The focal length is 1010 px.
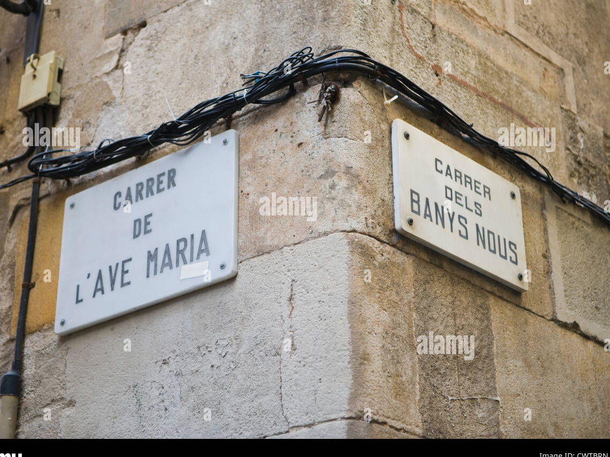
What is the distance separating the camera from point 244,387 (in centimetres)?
307

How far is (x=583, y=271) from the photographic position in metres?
3.88

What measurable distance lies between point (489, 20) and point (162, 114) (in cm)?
134

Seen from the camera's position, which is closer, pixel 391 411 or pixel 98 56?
pixel 391 411

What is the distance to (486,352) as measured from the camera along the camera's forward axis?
3.32 m

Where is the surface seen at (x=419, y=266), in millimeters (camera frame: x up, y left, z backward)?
(-121, -365, -3227)

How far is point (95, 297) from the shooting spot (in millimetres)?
3552

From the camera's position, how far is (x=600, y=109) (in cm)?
440

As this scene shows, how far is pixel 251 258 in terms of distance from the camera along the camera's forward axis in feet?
10.6

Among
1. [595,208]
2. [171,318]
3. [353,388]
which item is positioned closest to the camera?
[353,388]

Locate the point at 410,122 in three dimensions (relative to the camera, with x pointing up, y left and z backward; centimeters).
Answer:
(36, -36, -344)

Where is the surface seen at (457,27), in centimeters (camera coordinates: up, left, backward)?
(76, -58, -382)

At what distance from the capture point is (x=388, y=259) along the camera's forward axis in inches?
123

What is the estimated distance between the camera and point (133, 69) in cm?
392

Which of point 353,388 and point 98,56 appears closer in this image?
point 353,388

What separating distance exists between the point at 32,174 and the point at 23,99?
0.37 metres

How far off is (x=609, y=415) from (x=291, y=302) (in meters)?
1.39

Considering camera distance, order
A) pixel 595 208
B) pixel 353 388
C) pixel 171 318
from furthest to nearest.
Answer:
pixel 595 208, pixel 171 318, pixel 353 388

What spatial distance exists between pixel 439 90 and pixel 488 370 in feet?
3.33

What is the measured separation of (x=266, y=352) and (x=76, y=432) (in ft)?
2.68

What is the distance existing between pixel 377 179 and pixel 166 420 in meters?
1.02

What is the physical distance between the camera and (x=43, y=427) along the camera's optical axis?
352 centimetres
